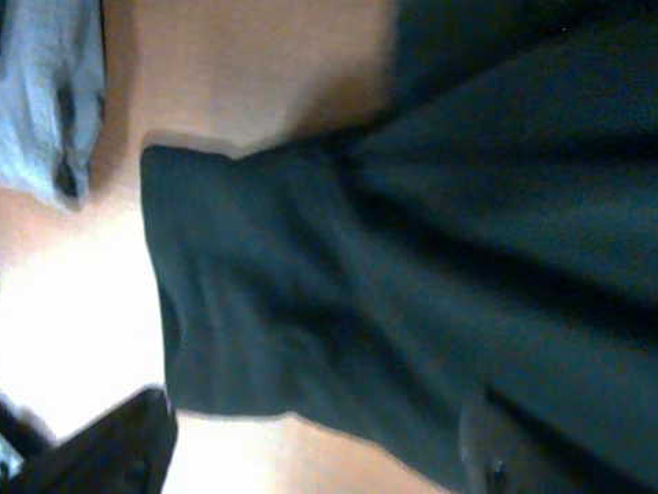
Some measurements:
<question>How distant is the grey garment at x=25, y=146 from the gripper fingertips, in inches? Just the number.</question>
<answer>11.5</answer>
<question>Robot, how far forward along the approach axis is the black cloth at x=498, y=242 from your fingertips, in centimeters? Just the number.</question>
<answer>8.6</answer>
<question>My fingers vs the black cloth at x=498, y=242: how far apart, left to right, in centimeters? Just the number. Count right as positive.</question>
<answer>7.0</answer>
